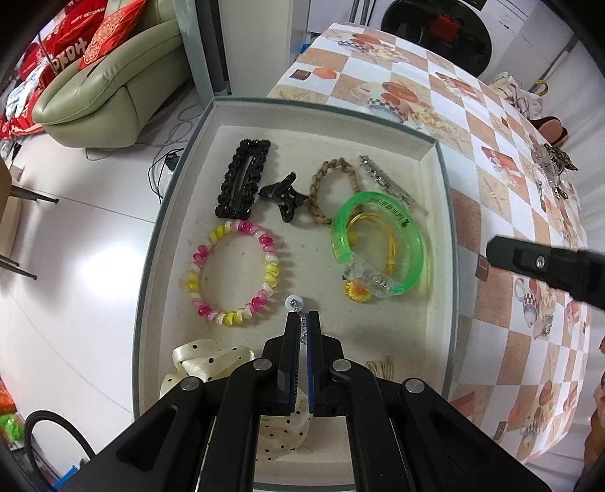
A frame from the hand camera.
Question: How far apart, point to point, are the shallow grey-rimmed tray at (441, 178) and the small silver dangling earring at (297, 305)? Tell me briefly.
Answer: They're about 16.0cm apart.

Question: Not the pixel distance, the real one: how far is the black snap clip at (242, 178) from the spot at (455, 281)? Tell me briefly.
Answer: ~17.8cm

Question: More than 8cm between the camera and the spot at (455, 281)?
Answer: Yes.

Question: What is the depth value of the shallow grey-rimmed tray at (441, 178)? Tell me briefly.
Answer: Roughly 17.0cm.

Question: am i right that the small silver dangling earring at (297, 305) is further from camera than the silver barrette at (386, 182)
Answer: No.

Question: Given the cream polka-dot bow at (212, 363) and the black snap clip at (242, 178), return the one farther from the camera. Tell me briefly.
Answer: The farther one is the black snap clip.

Question: how far the silver barrette at (386, 182) from the cream polka-dot bow at (212, 363)
Tell me briefly.
Answer: Looks like 18.8cm.

Question: Answer this for the image: the spot at (278, 388) closer to the camera than the spot at (479, 143)?
Answer: Yes.

